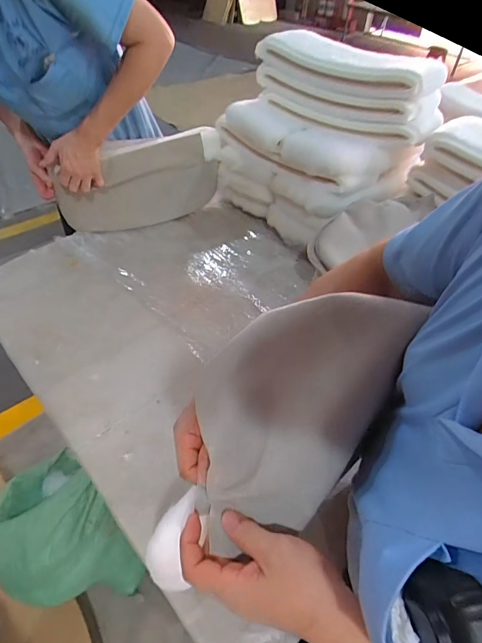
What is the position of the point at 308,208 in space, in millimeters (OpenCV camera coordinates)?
(173, -289, 971)

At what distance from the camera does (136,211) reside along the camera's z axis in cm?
106.4

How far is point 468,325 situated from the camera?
265 millimetres

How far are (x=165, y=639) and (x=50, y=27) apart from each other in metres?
1.50

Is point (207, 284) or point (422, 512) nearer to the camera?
point (422, 512)

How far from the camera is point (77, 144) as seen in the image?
0.86 m

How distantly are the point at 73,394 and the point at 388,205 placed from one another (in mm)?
772

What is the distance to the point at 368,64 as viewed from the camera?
909 mm

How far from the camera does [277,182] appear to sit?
1.00 m

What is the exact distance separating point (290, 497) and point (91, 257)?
2.766 ft

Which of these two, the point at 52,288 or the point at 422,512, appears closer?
the point at 422,512

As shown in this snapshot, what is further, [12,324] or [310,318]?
[12,324]

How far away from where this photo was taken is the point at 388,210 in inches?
33.70

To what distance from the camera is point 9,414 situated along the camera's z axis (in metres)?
1.50

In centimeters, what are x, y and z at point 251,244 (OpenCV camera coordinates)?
(3.1, -21.9, 107.8)

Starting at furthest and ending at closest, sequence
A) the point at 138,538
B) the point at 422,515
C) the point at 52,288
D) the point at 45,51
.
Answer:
the point at 52,288 → the point at 45,51 → the point at 138,538 → the point at 422,515

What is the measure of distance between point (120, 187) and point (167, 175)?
0.13m

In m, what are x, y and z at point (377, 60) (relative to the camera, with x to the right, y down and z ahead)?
(0.326, -0.625, 0.912)

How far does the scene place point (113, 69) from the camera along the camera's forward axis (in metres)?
0.83

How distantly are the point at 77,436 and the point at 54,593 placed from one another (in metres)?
0.46

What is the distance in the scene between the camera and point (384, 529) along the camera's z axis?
0.885ft

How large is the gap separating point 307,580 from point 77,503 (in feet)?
2.04

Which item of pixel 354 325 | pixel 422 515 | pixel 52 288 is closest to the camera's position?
pixel 422 515
